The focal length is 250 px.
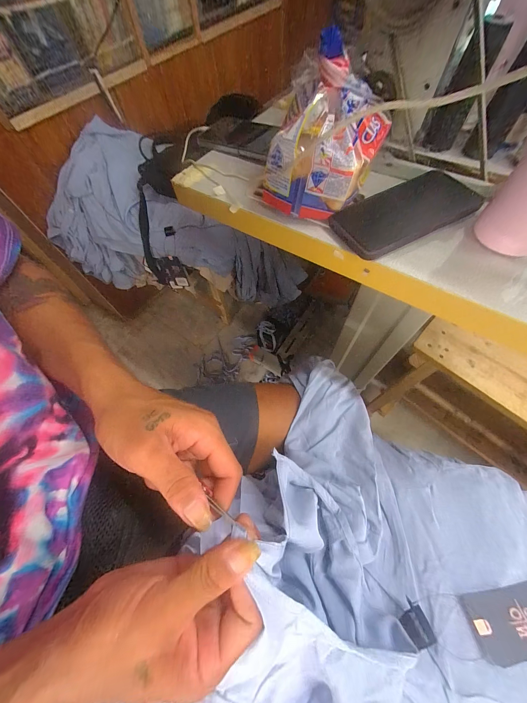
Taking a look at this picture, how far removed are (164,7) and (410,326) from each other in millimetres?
962

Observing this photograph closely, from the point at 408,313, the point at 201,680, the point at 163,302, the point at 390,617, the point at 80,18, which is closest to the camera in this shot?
the point at 201,680

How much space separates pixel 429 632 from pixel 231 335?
3.196 feet

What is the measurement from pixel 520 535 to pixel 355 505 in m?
0.177

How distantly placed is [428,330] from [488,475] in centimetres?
30.8

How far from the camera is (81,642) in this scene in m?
0.142

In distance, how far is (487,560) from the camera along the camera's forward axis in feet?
0.881

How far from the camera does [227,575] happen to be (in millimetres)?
167

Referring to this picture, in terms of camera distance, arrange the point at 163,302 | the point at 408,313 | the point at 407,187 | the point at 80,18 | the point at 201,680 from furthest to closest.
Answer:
the point at 163,302
the point at 80,18
the point at 408,313
the point at 407,187
the point at 201,680

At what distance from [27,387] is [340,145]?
0.363 m

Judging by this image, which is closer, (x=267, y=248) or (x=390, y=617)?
(x=390, y=617)

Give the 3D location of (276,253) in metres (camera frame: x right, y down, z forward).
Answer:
(0.041, -0.304, 0.790)

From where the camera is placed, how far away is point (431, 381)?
30.64 inches

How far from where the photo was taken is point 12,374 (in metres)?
0.202

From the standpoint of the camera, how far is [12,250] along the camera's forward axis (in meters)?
0.256

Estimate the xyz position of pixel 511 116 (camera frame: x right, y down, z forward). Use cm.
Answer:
(30.8, -29.2, 31.7)

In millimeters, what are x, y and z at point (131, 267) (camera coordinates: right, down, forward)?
(-457, -291, 879)

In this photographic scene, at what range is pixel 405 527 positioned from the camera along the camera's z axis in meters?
0.298

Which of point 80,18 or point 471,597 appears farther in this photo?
point 80,18

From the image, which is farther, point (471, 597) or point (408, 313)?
point (408, 313)

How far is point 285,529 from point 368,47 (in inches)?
22.81

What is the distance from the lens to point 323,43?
0.760ft

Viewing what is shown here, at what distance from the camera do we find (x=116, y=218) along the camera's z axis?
0.685m
